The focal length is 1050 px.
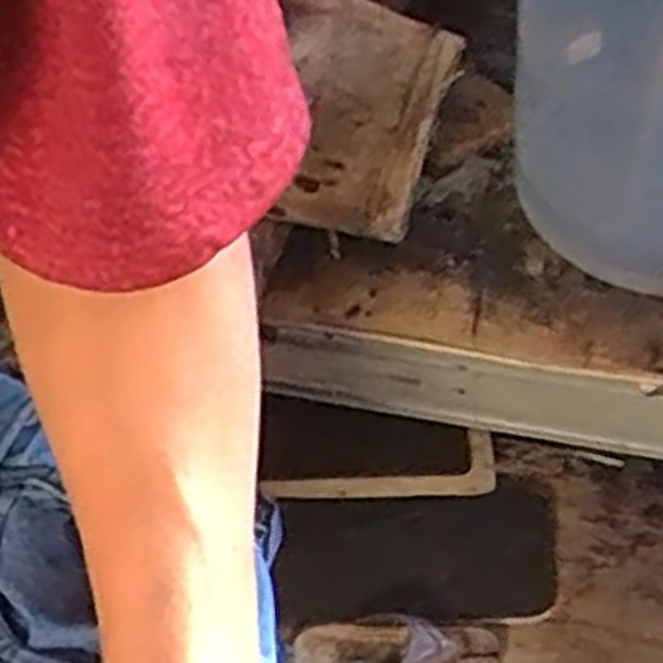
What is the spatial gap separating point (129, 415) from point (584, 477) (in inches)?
44.18

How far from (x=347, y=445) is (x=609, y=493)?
350 millimetres

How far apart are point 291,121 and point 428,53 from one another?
0.243m

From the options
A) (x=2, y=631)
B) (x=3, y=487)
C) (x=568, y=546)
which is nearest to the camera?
(x=2, y=631)

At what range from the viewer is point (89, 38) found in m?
0.262

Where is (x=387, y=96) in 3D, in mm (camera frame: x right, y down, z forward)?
(29, -117, 538)

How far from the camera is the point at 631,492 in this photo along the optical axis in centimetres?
133.7

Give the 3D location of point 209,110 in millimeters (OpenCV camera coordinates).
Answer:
(-32, -59, 292)

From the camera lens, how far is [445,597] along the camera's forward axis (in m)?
1.291

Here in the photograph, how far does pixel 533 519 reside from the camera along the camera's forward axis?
4.404 ft

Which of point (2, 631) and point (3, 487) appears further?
point (3, 487)

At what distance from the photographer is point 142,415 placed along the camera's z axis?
32.1 centimetres

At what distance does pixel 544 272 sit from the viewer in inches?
20.93

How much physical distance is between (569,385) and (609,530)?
0.872 m

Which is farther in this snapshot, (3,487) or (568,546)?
(568,546)

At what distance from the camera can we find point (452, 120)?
57.6cm

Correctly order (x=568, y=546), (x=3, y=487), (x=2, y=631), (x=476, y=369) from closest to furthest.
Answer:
(x=2, y=631), (x=3, y=487), (x=476, y=369), (x=568, y=546)

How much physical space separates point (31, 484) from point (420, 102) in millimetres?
264

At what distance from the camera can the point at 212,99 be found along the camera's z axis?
0.959 ft

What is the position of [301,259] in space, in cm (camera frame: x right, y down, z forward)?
(-1.4, -3.4, 51.7)

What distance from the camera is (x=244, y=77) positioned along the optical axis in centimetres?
29.7

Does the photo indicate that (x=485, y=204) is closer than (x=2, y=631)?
No

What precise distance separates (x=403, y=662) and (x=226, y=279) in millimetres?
962
